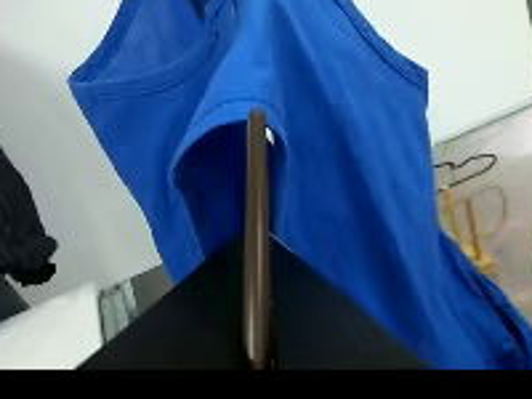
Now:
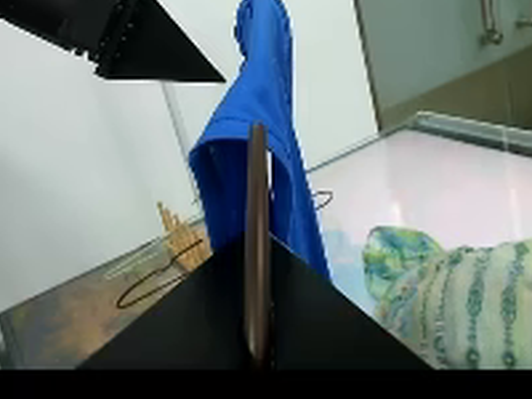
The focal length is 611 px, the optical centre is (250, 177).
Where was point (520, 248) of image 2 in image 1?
out of view
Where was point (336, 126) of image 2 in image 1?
[496, 83]
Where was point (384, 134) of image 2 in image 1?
out of view
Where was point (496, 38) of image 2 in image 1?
out of view
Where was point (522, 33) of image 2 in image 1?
out of view
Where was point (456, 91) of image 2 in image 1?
out of view
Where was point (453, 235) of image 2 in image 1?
out of view
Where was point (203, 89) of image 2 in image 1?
hidden
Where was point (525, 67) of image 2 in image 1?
out of view
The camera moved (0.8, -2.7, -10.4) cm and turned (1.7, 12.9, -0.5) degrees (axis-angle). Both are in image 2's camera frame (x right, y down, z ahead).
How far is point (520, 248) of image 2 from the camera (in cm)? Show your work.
Match in image 1: out of view, so can't triangulate
Depth: about 71.1 cm
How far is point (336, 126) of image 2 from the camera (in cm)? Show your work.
Match in image 1: (496, 83)
Lens distortion: small
Without the rotation = (496, 83) rotated by (-1.7, -12.9, 0.5) degrees = (347, 108)
Shift in y = 108 - 126 = -18 px
Pixels from centre = 108 - 177 = -69 px
Depth = (focal length * move down - pixels from centre * move ahead) / shift = (611 * (-2.7) - (-69) * (-10.4)) / (-18) = (-1649.7 - 717.6) / (-18) = -2367.3 / (-18) = 131.5 cm
